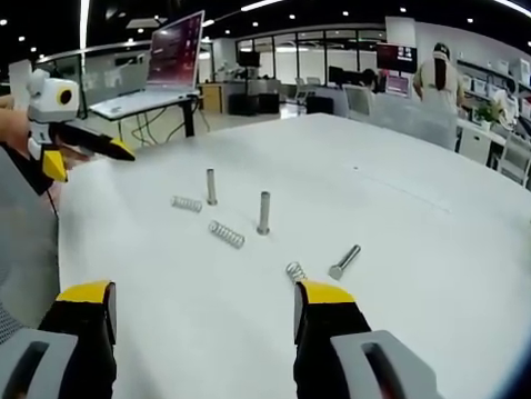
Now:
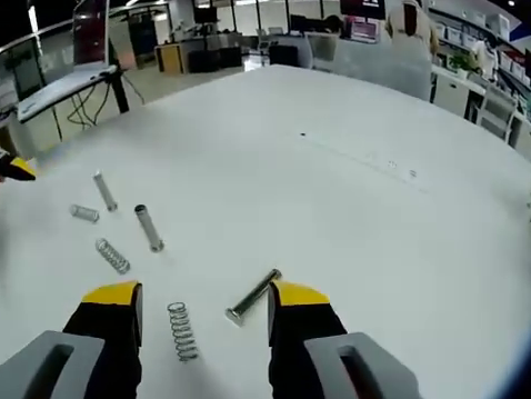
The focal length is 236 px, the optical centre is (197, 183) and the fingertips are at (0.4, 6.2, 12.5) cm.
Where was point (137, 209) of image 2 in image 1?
[260, 194]
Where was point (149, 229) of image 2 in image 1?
[264, 213]
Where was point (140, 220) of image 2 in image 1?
[261, 203]
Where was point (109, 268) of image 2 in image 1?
[220, 244]
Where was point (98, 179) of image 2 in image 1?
[209, 173]
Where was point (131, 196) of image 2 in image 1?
[227, 197]
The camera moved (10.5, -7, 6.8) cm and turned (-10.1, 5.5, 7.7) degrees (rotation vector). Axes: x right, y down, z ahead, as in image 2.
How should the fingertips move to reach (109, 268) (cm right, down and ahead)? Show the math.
Match in image 1: (220, 244)
Lens distortion: too large to triangulate
Depth ≈ 23.2 cm
Right of the camera ≈ -9.6 cm
Down from the camera ≈ 9.2 cm
Offset = (right, down, depth) - fingertips = (-9.6, 9.2, 23.2) - (0.4, 6.2, 12.5) = (-10.0, 3.0, 10.7) cm
Is that point where the fingertips would close? no
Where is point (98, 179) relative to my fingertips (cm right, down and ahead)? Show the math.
Match in image 1: (209, 173)
Lens distortion: too large to triangulate
Depth ≈ 28.0 cm
Right of the camera ≈ -12.6 cm
Down from the camera ≈ -0.5 cm
Offset = (right, down, depth) - fingertips = (-12.6, -0.5, 28.0) - (0.4, 6.2, 12.5) = (-13.0, -6.7, 15.5) cm
Is that point where the fingertips would close? no
